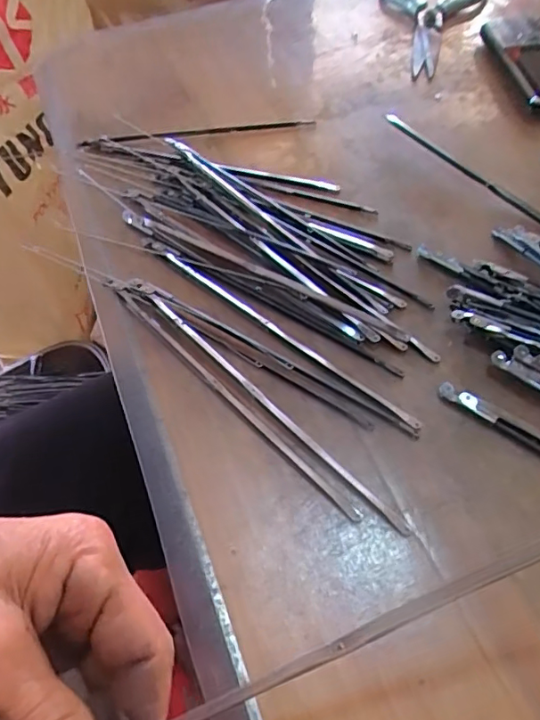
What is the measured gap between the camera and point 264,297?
11.28 inches

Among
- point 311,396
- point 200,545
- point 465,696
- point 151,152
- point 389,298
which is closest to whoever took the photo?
point 465,696

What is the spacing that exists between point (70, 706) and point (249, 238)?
232 mm

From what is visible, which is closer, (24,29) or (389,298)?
(389,298)

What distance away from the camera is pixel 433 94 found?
396mm

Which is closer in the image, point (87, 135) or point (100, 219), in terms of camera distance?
point (100, 219)

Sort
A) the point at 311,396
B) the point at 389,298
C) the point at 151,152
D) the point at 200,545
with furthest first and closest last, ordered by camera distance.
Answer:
the point at 151,152 > the point at 389,298 > the point at 311,396 > the point at 200,545

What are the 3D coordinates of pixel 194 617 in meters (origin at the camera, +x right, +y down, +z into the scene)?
(-0.029, 0.099, 0.203)

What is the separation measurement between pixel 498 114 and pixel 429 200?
0.354 feet

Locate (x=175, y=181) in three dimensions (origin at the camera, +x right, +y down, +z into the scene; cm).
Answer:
(-6.1, -11.6, 34.4)

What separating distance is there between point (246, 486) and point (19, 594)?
9.9cm

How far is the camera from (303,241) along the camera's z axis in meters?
0.30

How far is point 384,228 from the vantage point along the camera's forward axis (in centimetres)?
31.8

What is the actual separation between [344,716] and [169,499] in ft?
0.34

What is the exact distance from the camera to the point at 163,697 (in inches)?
6.54

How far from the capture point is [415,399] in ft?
0.82

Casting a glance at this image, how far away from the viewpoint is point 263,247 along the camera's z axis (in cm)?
29.8

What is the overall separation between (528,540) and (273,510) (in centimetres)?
10.3

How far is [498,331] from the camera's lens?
0.25 metres

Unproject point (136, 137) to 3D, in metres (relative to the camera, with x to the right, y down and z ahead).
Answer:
(-0.094, -0.156, 0.371)

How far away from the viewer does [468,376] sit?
258 mm

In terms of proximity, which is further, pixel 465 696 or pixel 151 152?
pixel 151 152

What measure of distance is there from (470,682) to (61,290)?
81.2 centimetres
